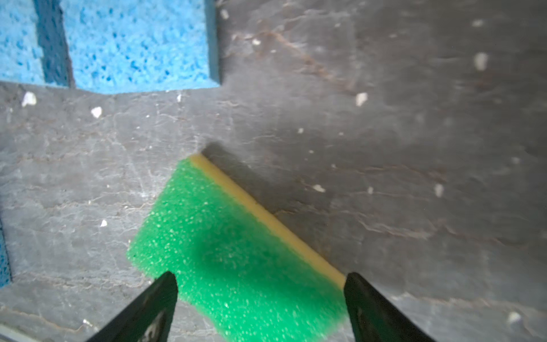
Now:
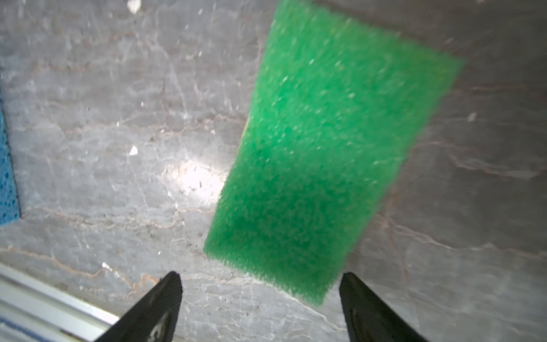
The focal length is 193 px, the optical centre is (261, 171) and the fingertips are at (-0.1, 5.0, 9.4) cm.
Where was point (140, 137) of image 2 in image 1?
[108, 212]
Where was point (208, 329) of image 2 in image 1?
out of view
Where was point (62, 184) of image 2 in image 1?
[45, 252]
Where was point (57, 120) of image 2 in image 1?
[40, 200]
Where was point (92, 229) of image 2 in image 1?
[73, 290]
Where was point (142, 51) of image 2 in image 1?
[105, 145]
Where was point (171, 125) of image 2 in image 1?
[132, 202]
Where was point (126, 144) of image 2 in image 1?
[97, 218]
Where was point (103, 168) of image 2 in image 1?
[80, 237]
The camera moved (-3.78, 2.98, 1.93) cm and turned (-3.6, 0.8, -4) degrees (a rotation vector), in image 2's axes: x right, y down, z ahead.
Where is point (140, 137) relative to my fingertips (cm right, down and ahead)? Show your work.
In image 1: (108, 212)
Lens distortion: small, but non-square pixels can throw off triangulation
Depth by eye ≈ 11.5 cm
Right of the camera = (x - centre x) · depth / focal length = (140 - 261) · 11.5 / 193 = -7.2 cm
Down from the camera = (y - centre y) · depth / focal length = (137 - 171) · 11.5 / 193 = -2.0 cm
Offset = (right, down, depth) - fingertips = (-7.2, -2.0, 11.5) - (-0.1, 5.0, 9.4) = (-7.1, -7.0, 2.1) cm
Is that point where the fingertips would close? no
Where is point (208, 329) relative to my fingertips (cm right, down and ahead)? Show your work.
In image 1: out of view, so can't triangulate
Depth by eye ≈ 14.2 cm
Right of the camera ≈ -3.8 cm
Down from the camera ≈ 10.9 cm
Offset = (right, down, depth) - fingertips = (-3.8, 10.9, 14.2) - (-0.1, 5.0, 9.4) = (-3.7, 5.9, 4.8) cm
Is that point where the fingertips would close? no
